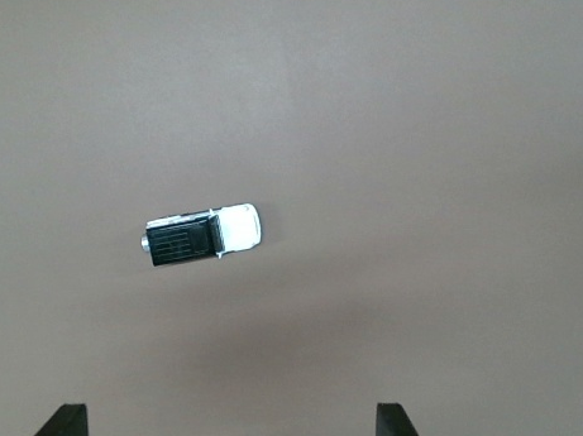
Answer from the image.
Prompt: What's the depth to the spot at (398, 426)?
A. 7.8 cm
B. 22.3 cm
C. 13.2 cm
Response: C

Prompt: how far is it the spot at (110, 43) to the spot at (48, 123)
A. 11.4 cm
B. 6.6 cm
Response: A

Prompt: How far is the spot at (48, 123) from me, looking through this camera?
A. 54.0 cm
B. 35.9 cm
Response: A

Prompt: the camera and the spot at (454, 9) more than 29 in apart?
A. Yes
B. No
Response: B

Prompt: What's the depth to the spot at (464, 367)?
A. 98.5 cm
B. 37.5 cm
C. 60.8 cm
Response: C

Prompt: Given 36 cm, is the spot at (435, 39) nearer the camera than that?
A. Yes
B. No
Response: B

